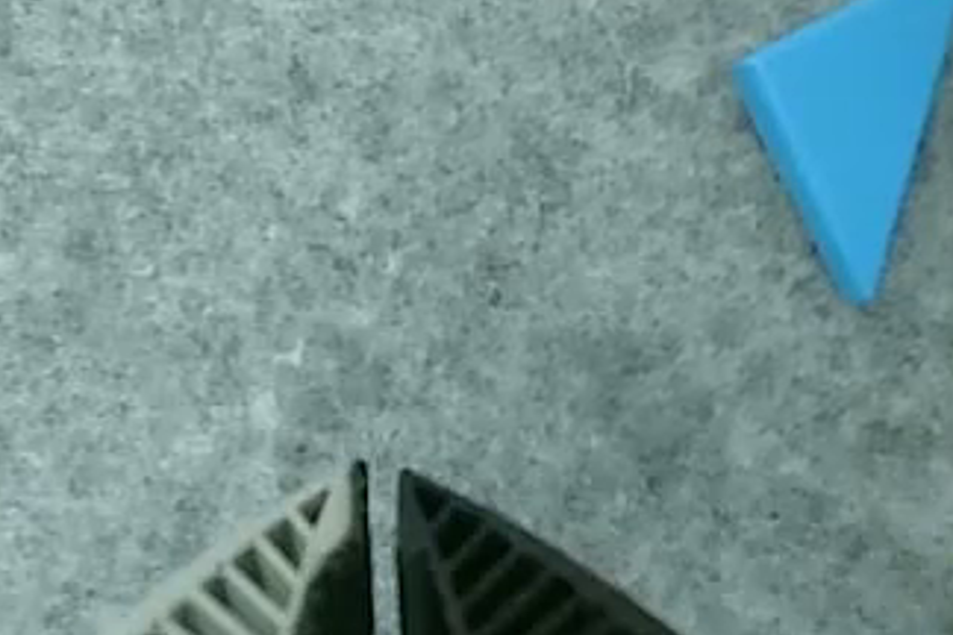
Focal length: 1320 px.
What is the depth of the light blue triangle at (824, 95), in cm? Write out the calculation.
Real size ≈ 2.5 cm
Endpoints: (737, 69), (926, 126)
Size in the image = √((926 - 737)² + (126 - 69)²) = 197 px
Distance = focal length · real size / size in the image = 1320 · 2.5 / 197 = 16.8 cm
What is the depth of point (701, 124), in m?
0.173
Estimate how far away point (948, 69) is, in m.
0.175
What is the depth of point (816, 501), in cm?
17.2
